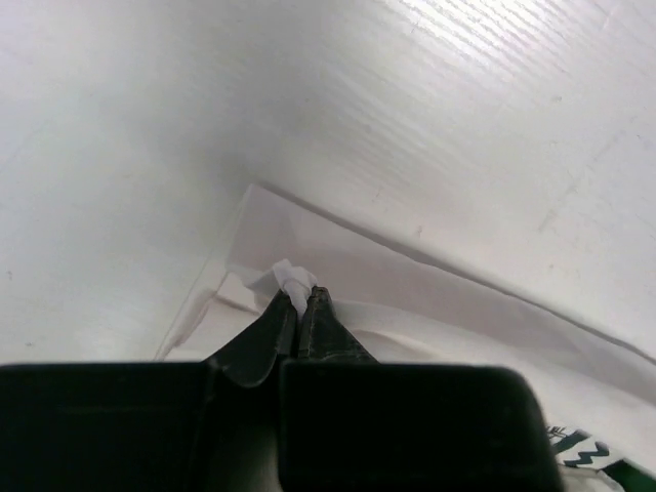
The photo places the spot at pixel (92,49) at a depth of 0.164m.
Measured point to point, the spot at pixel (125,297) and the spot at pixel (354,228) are 0.147m apart.
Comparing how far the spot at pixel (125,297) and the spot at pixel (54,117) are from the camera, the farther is the spot at pixel (125,297).
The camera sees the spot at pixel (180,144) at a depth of 0.186m.
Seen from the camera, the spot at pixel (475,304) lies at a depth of 0.231m.
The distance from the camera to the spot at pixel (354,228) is 0.209m.
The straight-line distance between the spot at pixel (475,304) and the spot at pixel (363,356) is 0.169m.
